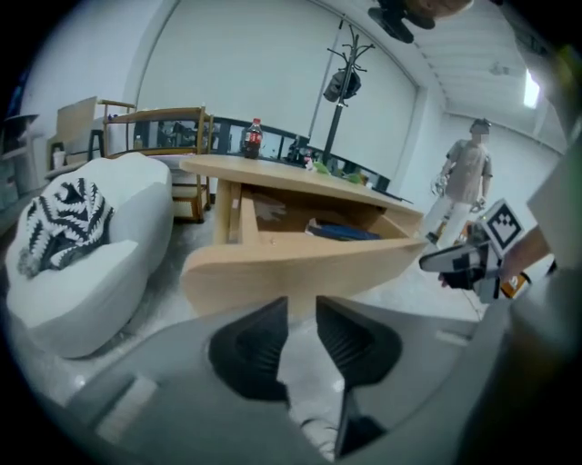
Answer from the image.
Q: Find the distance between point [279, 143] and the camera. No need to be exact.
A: 1.3m
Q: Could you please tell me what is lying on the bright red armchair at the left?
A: The armchair is actually white, and a black and white patterned cloth is lying on it.
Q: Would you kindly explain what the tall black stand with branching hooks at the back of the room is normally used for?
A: It is a coat rack, normally used for hanging coats, hats and bags.
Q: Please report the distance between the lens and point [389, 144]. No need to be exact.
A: 1.7m
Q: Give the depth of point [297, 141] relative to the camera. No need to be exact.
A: 1.3m
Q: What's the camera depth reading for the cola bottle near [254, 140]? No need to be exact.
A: 0.4m
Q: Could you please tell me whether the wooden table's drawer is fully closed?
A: No, it's open.
